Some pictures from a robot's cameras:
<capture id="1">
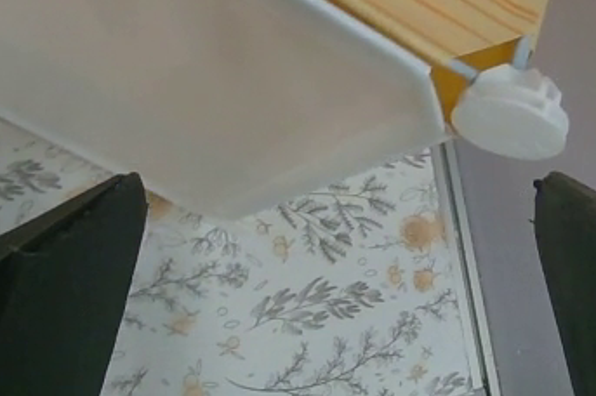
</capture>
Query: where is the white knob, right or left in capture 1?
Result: right
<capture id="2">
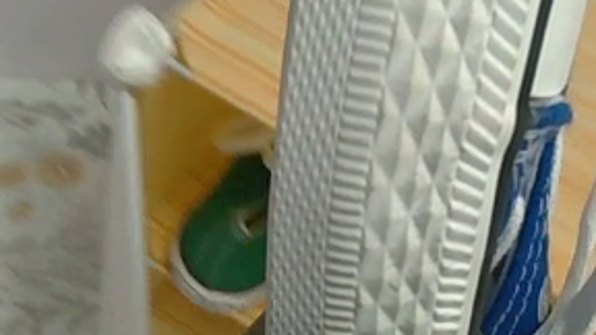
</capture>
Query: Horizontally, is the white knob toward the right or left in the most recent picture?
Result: left
